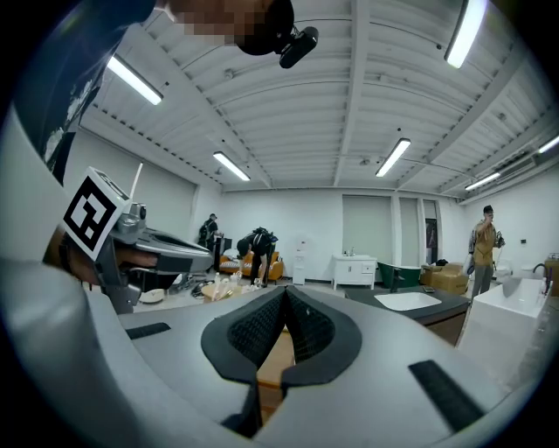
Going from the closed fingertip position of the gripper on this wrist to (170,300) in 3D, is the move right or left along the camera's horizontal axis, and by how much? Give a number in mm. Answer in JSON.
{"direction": "left", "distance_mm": 1764}

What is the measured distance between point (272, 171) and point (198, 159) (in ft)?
6.365

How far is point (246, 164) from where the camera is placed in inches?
109.44

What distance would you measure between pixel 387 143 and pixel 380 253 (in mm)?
2766

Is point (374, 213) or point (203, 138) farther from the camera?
point (374, 213)

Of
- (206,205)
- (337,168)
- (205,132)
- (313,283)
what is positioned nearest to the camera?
(205,132)

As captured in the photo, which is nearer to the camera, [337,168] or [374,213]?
[337,168]

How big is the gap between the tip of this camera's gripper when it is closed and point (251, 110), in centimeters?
225.0

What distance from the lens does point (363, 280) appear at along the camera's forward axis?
8.938ft

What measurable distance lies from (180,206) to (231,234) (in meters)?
1.777

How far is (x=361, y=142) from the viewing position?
192.3 centimetres

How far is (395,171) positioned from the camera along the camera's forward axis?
2582 millimetres

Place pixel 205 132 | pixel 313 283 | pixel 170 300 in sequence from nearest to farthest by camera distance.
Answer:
pixel 170 300 → pixel 205 132 → pixel 313 283

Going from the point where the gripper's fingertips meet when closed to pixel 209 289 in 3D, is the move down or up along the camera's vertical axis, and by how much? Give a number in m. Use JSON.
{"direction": "down", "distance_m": 0.702}

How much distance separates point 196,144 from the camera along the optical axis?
7.294 ft

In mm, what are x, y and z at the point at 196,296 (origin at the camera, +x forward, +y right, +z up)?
(1814, -1482, -1197)

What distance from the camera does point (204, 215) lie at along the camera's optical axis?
3.764 meters

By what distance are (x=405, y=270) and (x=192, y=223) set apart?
18.614ft

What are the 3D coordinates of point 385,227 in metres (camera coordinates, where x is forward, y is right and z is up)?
(3.244, 2.828, -0.099)

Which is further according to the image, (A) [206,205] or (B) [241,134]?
(A) [206,205]

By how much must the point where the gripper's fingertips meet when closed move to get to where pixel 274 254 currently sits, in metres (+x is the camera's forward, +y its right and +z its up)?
(3.523, -0.299, -0.775)

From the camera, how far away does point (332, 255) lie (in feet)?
11.041

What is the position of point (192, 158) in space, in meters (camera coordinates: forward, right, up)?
(2.745, -2.351, 1.656)

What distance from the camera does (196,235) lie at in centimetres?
347.2

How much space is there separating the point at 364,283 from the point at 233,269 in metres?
3.293

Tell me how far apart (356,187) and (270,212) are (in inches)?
101.01

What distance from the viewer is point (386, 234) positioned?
321.6cm
